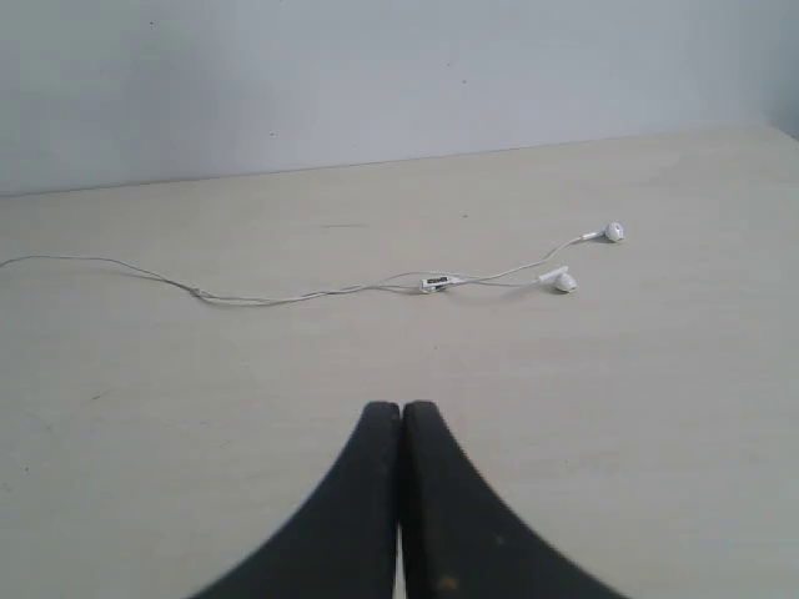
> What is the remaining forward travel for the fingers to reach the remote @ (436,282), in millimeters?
348 millimeters
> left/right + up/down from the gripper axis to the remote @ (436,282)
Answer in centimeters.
Right: 3.3 centimeters and down: 9.9 centimeters
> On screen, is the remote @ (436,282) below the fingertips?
No
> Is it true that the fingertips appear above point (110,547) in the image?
Yes
